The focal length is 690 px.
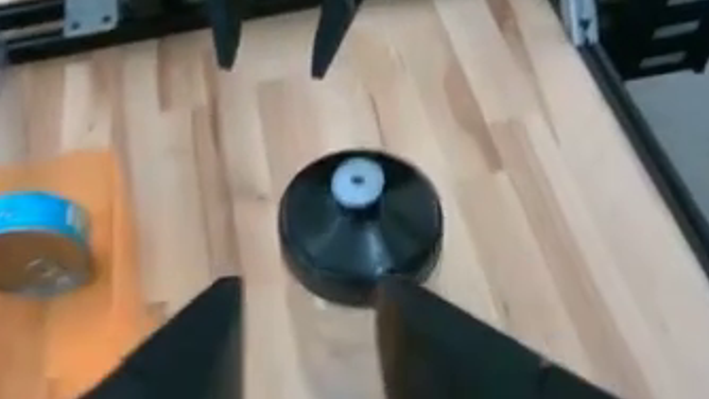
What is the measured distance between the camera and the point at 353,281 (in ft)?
0.87

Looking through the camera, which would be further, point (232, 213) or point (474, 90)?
point (474, 90)

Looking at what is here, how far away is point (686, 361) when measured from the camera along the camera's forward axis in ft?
1.50

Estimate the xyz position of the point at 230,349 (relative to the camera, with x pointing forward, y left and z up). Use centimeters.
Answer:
(8.1, 1.5, -1.8)

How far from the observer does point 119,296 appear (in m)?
0.42

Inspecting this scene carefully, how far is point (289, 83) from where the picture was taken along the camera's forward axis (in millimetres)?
599

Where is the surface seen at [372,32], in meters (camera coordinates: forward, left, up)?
(0.631, -0.014, 0.152)

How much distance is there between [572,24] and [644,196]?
174mm

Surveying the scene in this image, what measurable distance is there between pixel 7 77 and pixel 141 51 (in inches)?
5.18

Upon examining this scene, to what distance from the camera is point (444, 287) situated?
1.601ft

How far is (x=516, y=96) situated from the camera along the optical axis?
58.5 centimetres

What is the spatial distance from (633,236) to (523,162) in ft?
0.30

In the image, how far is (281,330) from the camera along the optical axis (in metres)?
0.47

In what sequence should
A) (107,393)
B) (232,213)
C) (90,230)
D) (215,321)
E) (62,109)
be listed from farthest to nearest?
1. (62,109)
2. (232,213)
3. (90,230)
4. (215,321)
5. (107,393)

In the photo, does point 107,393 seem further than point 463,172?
No

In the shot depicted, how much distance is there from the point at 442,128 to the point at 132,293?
0.28 meters

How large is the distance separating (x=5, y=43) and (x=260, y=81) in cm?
25.6

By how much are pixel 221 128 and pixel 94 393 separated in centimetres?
52.2

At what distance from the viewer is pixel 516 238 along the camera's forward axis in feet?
1.67

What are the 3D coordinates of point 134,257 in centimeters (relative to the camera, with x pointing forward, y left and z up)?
(49.2, 16.3, -4.3)

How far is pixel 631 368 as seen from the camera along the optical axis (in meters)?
0.46

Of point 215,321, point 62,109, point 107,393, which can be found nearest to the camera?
point 107,393

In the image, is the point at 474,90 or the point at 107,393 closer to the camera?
the point at 107,393
